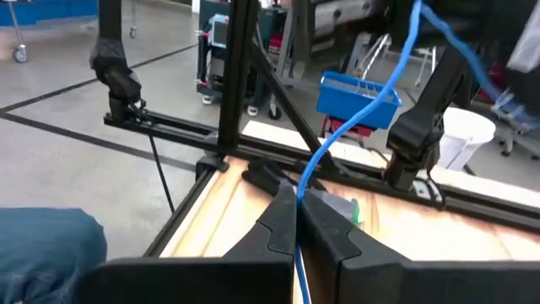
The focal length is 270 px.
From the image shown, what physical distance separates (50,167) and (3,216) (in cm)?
133.9

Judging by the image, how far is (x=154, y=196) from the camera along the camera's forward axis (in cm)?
144.5

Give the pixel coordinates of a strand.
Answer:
[315, 162]

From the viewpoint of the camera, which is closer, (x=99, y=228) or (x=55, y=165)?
(x=99, y=228)

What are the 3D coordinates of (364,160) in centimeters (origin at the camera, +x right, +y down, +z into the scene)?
(21.5, 1.7, 63.2)

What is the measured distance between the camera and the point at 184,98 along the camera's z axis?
2530mm

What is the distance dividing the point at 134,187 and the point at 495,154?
331.4cm

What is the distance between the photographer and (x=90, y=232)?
0.479m

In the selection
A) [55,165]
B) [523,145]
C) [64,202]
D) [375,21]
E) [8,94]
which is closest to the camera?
[375,21]

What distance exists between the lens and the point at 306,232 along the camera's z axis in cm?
8.2

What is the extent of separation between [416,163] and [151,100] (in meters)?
2.353

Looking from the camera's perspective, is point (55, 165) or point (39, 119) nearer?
point (55, 165)

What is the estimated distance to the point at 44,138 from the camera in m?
1.713

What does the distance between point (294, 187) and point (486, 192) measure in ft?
1.510

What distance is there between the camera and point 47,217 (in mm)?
452

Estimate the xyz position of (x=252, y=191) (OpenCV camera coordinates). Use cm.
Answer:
(-3.3, 6.8, 49.2)

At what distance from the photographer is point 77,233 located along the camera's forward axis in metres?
0.459

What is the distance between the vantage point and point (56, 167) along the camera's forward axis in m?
1.509
